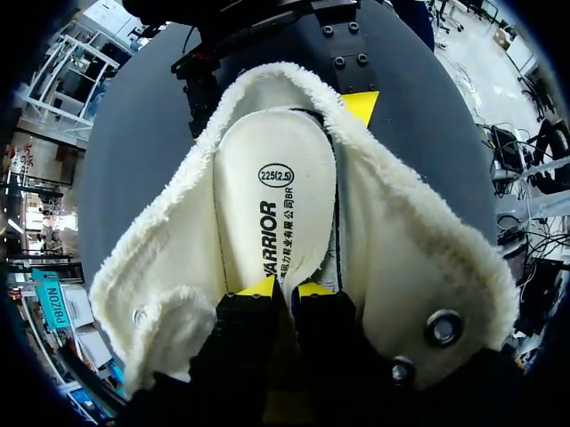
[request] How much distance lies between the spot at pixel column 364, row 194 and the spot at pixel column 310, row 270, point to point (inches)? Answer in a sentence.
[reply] The Euclidean distance from the spot at pixel column 364, row 194 to the spot at pixel column 310, row 270 measures 2 in.
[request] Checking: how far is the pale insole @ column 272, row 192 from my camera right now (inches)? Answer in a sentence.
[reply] From the viewpoint of this photo, the pale insole @ column 272, row 192 is 3 in away.
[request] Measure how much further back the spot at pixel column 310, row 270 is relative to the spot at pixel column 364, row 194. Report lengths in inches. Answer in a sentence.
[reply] From the camera, the spot at pixel column 310, row 270 is more distant than the spot at pixel column 364, row 194 by 1 in.
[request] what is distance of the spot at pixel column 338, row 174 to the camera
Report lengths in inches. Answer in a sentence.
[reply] The spot at pixel column 338, row 174 has a depth from the camera of 3 in.
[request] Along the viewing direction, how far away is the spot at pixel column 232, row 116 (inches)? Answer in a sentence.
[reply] The spot at pixel column 232, row 116 lies at roughly 3 in from the camera.
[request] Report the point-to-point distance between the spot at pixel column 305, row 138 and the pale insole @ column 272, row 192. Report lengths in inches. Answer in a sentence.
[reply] Taking depth into account, the spot at pixel column 305, row 138 and the pale insole @ column 272, row 192 are 1 in apart.
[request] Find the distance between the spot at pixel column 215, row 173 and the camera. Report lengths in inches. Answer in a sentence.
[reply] From the lens, the spot at pixel column 215, row 173 is about 3 in away.
